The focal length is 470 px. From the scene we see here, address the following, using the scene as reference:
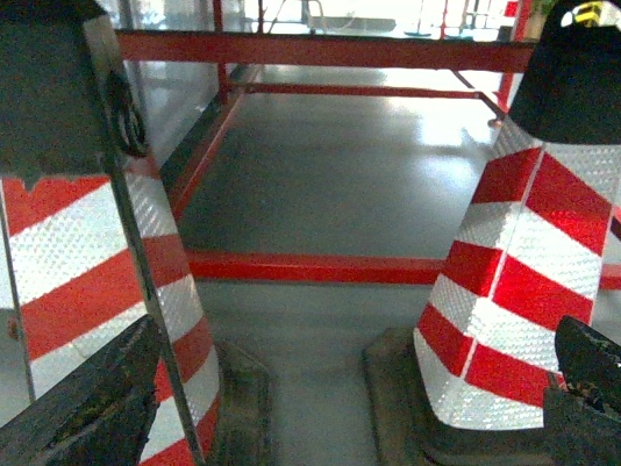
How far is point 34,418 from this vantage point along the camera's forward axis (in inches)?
2.91

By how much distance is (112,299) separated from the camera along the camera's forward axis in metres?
0.472

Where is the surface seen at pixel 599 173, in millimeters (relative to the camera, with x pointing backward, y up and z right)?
(-509, 66, 319)

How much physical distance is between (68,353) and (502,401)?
0.545 m

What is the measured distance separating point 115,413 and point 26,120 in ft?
1.321

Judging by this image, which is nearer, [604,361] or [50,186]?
[604,361]

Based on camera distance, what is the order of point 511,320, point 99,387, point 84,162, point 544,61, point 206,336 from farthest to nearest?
point 206,336
point 511,320
point 544,61
point 84,162
point 99,387

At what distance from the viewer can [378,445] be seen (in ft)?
2.370

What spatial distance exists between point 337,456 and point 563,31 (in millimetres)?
649

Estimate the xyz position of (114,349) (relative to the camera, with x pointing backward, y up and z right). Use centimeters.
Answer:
(-8.6, -2.1, -3.5)

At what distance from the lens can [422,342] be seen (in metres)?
0.764

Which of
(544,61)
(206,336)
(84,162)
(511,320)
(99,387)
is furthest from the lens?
(206,336)

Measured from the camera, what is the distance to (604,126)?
488 mm

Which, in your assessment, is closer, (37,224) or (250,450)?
(37,224)

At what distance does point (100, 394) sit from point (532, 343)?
622 mm

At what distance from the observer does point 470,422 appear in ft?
2.137

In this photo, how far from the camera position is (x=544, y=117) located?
49.2cm

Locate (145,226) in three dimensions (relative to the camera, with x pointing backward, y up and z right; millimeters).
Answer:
(-470, 7, -163)

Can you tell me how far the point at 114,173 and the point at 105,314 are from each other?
0.149 metres

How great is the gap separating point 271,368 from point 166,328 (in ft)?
1.328

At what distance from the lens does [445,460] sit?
26.85 inches

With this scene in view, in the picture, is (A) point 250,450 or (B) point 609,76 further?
(A) point 250,450

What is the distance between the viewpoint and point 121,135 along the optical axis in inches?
17.12
